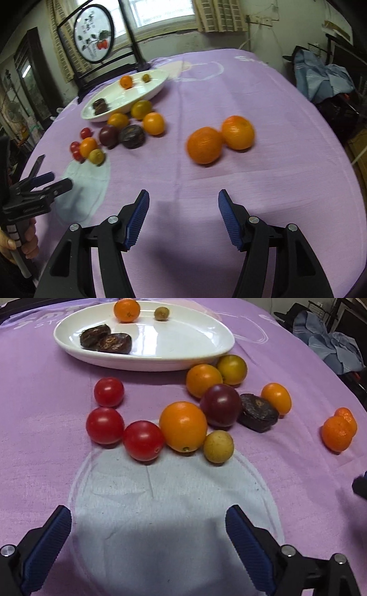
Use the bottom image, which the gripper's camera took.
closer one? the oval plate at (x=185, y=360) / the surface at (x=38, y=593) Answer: Closer: the surface at (x=38, y=593)
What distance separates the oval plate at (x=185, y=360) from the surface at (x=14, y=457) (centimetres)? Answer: Approximately 18.0 cm.
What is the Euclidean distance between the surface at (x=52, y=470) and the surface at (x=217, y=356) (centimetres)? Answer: The distance is about 19.7 cm.
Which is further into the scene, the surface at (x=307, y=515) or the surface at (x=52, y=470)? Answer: The surface at (x=307, y=515) is farther.
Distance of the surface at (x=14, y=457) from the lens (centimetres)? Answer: Looks like 13.1 cm.
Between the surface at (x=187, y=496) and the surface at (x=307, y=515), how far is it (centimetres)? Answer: roughly 11.2 cm
